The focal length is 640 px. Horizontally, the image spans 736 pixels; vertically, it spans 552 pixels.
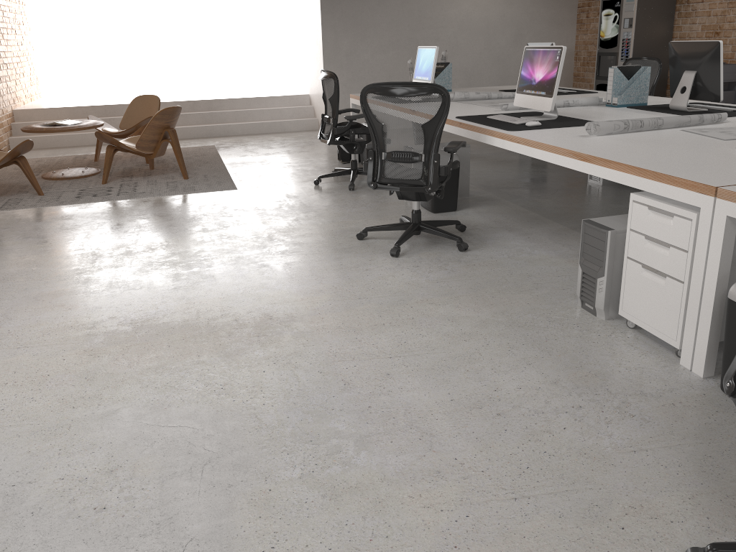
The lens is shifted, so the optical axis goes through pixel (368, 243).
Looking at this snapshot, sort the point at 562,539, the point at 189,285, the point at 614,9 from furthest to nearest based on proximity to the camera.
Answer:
the point at 614,9, the point at 189,285, the point at 562,539

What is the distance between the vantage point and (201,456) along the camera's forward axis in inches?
84.9

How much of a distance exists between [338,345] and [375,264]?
111cm

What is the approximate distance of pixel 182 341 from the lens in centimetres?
301

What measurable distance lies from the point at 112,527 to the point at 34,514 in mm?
263

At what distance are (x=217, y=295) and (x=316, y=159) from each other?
14.0ft

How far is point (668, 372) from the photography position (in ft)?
8.54

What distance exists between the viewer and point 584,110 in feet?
16.0

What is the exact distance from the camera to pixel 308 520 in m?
1.85

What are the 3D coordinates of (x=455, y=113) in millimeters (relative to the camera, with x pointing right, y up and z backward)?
(680, 1016, -4953)

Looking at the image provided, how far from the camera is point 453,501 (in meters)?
1.91

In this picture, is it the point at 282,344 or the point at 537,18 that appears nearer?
the point at 282,344

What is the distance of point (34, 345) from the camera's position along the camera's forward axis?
3.01 metres

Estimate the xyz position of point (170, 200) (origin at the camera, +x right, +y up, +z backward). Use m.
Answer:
(-1.79, 0.40, -5.77)

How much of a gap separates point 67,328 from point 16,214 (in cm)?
278

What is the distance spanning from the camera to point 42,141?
9044 mm

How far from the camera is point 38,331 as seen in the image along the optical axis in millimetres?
3152

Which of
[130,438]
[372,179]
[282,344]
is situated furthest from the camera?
[372,179]

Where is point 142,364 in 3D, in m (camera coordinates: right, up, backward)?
(-0.99, -0.53, -2.79)

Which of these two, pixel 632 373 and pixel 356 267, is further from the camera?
pixel 356 267

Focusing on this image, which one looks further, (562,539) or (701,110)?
(701,110)

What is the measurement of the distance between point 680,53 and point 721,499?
369 cm

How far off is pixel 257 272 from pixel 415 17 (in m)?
6.85
